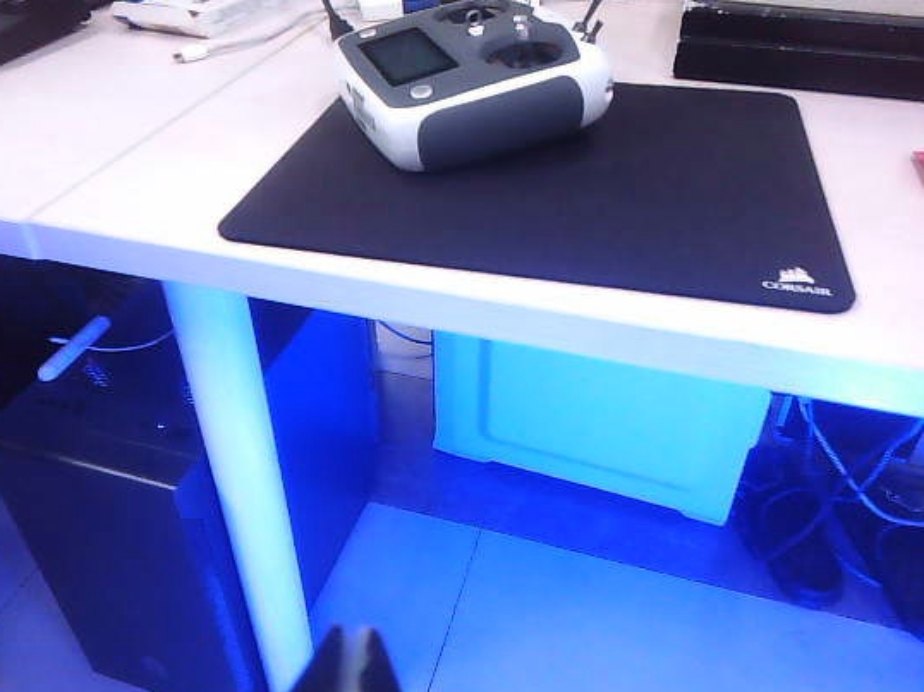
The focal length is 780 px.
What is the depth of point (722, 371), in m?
0.347
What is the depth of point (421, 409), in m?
1.386
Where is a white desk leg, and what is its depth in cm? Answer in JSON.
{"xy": [212, 318], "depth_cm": 54.8}
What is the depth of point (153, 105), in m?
0.564
